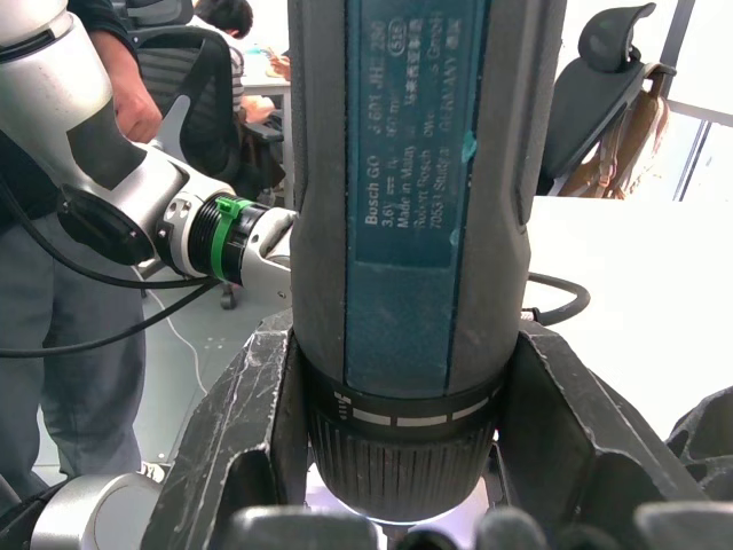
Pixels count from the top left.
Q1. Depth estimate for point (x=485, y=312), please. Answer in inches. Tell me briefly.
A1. Estimated at 2.5 inches.

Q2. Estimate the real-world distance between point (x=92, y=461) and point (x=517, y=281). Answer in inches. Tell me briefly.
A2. Around 38.2 inches, point to point.

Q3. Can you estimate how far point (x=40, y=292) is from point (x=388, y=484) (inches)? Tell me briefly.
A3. They're about 24.3 inches apart.

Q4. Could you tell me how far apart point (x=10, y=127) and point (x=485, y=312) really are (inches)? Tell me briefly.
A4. The distance is about 11.7 inches.

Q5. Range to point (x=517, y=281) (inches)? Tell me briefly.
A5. 2.6 inches from the camera.

